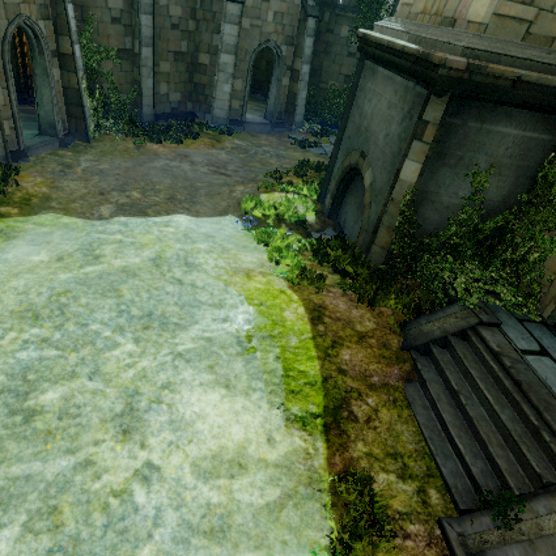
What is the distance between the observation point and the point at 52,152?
47.6ft

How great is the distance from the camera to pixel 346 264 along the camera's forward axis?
1043 cm

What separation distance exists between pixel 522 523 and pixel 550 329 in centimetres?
431

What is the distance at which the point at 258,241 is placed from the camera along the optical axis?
11075 millimetres

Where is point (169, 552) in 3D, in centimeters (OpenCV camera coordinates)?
(-131, 328, 477)

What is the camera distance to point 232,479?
5.65m

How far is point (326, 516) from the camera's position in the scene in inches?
219

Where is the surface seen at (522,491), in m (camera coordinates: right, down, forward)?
(3.40, 3.01, 6.08)

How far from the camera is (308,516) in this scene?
5.58 metres

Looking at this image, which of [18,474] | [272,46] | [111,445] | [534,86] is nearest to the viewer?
[18,474]

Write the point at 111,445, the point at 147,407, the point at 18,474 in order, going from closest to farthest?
1. the point at 18,474
2. the point at 111,445
3. the point at 147,407

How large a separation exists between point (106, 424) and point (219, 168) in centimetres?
1203

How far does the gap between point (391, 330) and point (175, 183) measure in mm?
8859

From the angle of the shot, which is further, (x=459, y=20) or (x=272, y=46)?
(x=272, y=46)

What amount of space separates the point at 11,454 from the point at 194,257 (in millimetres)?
5570

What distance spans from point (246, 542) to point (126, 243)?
684 centimetres

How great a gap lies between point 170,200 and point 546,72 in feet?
31.0

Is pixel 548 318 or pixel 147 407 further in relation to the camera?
pixel 548 318

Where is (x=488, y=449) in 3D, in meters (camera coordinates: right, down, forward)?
(3.20, 2.66, 6.63)

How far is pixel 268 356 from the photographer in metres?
7.48

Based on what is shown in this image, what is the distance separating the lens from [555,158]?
9.08 m

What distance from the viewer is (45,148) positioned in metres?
14.3

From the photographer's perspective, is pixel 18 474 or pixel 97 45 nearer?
pixel 18 474
